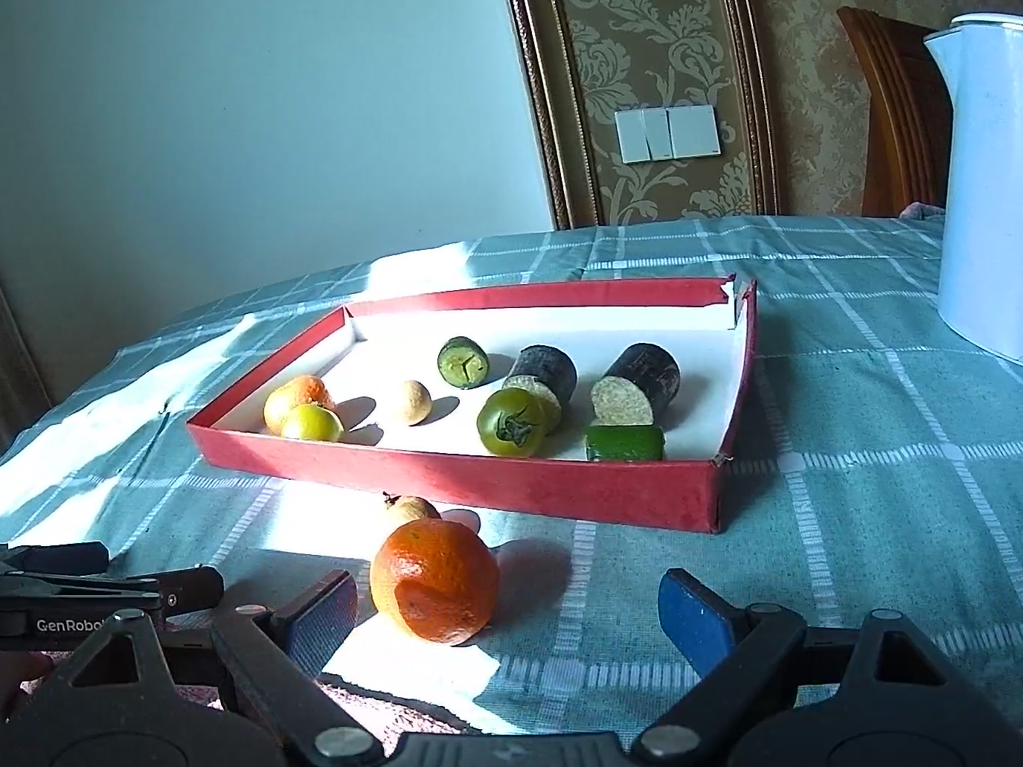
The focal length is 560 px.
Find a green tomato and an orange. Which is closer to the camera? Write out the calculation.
Green tomato: at (512, 424), depth ≈ 24.7 cm
Orange: at (433, 575), depth ≈ 16.9 cm
Depths: 16.9 < 24.7
Closer: orange
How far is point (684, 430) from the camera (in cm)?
25.6
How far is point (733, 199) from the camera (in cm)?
83.4
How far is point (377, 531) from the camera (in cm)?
24.7
